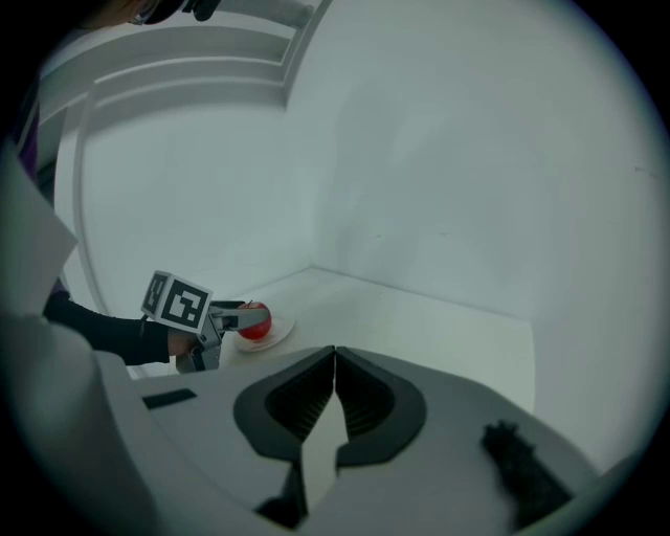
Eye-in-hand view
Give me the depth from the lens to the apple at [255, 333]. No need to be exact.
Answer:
around 284 millimetres
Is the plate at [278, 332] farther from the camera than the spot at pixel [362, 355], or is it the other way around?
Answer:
the plate at [278, 332]
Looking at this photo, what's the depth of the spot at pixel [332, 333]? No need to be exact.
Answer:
around 313 millimetres
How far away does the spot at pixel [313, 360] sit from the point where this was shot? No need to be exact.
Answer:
around 82 millimetres
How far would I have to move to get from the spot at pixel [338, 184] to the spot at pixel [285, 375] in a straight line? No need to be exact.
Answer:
around 529 millimetres
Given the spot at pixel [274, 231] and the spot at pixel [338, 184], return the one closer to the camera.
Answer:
the spot at pixel [338, 184]
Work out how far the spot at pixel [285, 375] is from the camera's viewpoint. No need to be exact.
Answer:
around 65 millimetres
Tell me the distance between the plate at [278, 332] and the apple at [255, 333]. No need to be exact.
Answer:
around 58 millimetres
